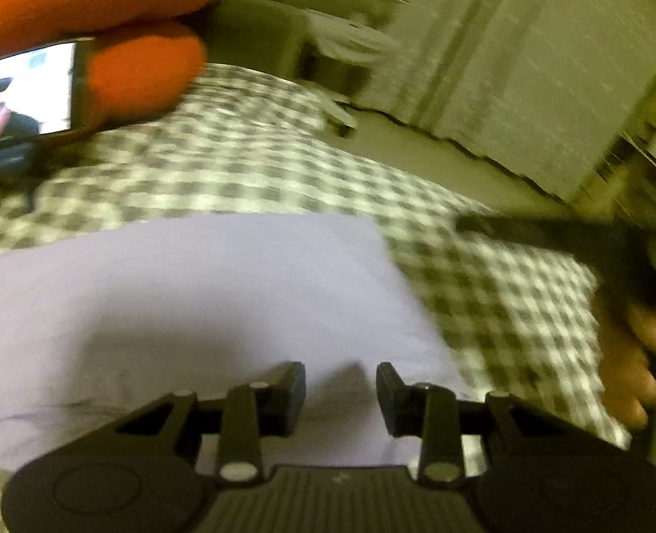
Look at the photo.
depth order pixel (x=440, y=154) vs pixel (x=155, y=55) - farther	pixel (x=440, y=154)
pixel (x=393, y=333) camera distance	21.3 centimetres
pixel (x=246, y=7) camera depth	42.9 centimetres
closer to viewer pixel (x=309, y=236) vs pixel (x=515, y=317)	pixel (x=309, y=236)
pixel (x=72, y=332) camera depth	14.4 centimetres
